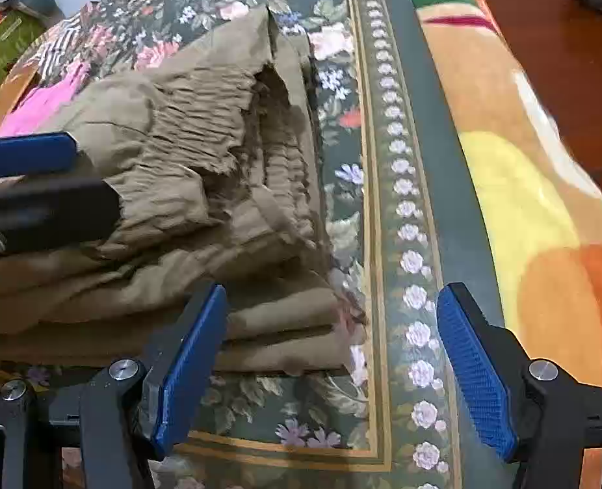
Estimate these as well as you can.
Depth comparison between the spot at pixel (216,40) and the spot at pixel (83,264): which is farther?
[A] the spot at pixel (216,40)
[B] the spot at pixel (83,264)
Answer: A
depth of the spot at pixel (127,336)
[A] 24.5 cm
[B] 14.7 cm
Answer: B
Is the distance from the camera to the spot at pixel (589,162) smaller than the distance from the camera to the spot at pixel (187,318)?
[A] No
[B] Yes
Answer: A
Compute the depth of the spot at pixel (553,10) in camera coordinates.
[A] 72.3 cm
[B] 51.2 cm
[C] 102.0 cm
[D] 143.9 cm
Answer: C
